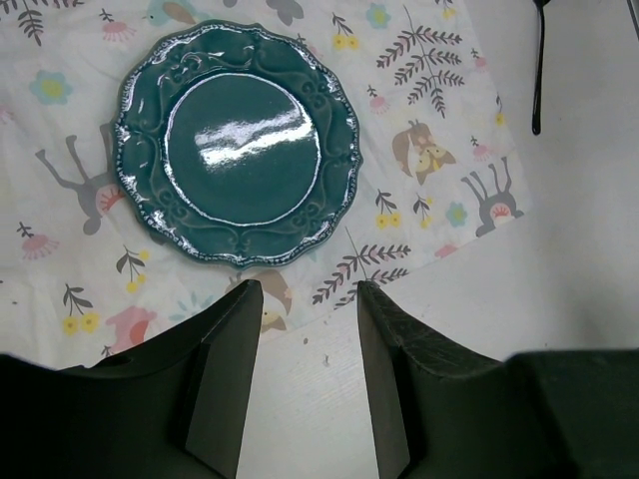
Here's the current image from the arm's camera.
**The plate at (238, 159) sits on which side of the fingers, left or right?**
left

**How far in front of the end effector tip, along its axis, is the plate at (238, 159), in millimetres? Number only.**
185

